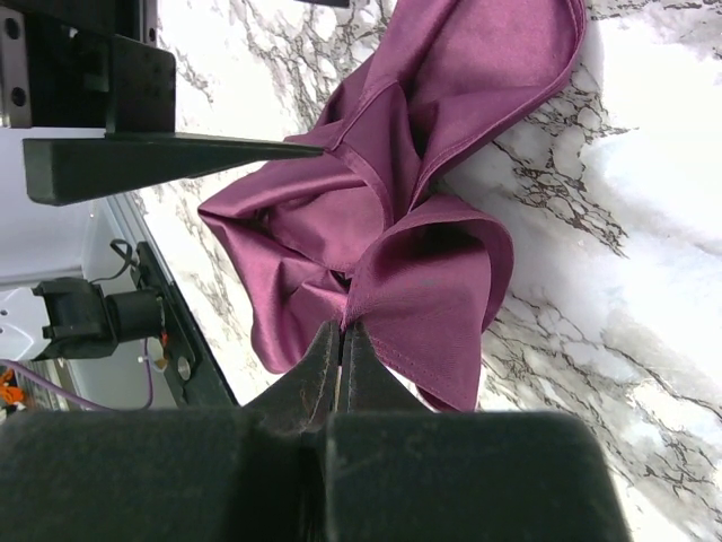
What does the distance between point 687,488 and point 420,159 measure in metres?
0.20

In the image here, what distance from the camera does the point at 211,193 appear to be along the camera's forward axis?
467 millimetres

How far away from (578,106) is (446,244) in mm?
98

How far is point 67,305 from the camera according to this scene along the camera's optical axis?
47.2cm

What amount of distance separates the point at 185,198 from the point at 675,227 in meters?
0.47

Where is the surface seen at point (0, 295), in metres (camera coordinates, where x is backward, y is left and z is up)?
(-0.432, 0.359, -0.022)

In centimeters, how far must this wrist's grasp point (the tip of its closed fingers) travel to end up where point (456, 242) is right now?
8.0

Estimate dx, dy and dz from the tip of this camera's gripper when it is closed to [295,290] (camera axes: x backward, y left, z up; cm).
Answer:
(-16.8, 4.3, 0.7)

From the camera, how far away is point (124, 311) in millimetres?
525

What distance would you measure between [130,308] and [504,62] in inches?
19.24

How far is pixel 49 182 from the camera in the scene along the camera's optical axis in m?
0.14

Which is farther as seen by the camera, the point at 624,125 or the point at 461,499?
the point at 624,125

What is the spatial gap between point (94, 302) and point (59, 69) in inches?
15.68

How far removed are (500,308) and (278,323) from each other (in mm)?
154

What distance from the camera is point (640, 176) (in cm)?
20.1

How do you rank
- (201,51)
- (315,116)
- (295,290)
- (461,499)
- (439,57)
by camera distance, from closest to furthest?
1. (461,499)
2. (439,57)
3. (295,290)
4. (315,116)
5. (201,51)

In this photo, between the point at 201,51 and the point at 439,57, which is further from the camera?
the point at 201,51

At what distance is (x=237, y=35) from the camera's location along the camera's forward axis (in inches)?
15.83

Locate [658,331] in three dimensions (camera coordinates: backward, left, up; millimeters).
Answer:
(-203, -136, -27)

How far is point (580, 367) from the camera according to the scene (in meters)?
0.23

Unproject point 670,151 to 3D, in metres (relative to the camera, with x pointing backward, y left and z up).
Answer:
(-0.192, -0.135, 0.053)

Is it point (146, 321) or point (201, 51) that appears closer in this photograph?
point (201, 51)

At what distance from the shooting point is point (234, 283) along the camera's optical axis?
45.6 centimetres

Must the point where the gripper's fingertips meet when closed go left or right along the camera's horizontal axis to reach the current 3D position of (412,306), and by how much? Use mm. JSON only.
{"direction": "right", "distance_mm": 24}

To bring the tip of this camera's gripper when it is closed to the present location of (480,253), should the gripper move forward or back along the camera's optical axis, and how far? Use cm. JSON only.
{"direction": "forward", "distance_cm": 5.2}

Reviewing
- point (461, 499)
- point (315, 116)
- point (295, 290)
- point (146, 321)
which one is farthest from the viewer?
point (146, 321)

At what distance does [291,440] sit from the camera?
4.5cm
